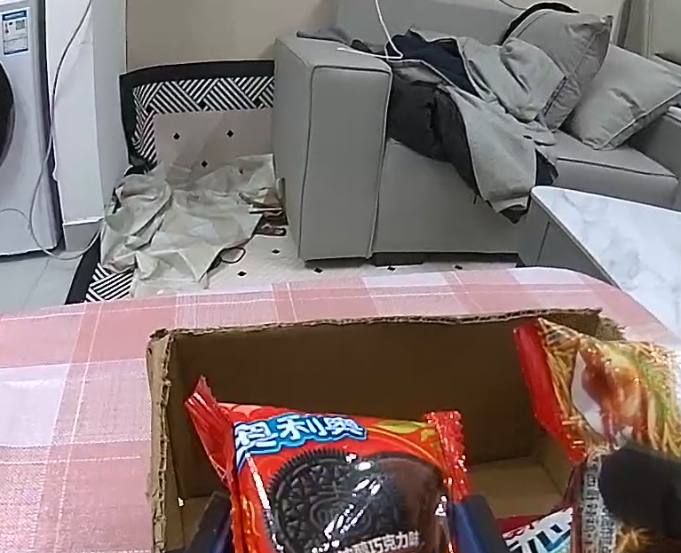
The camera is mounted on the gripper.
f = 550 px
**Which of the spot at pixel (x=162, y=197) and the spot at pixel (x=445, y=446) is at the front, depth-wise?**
The spot at pixel (x=445, y=446).

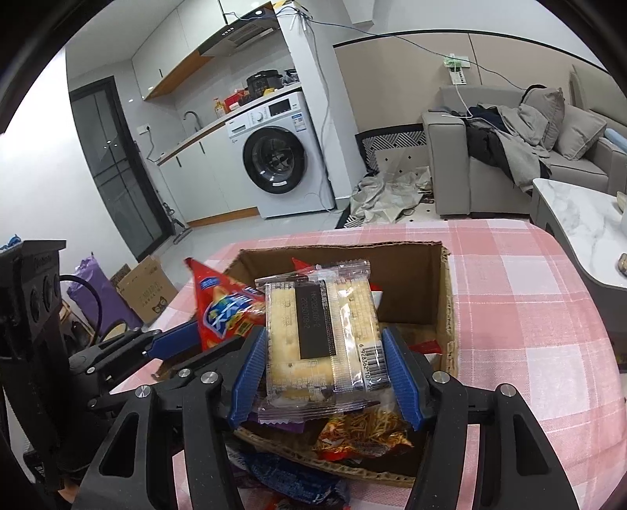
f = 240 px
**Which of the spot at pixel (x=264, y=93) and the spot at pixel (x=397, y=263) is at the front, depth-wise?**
The spot at pixel (x=397, y=263).

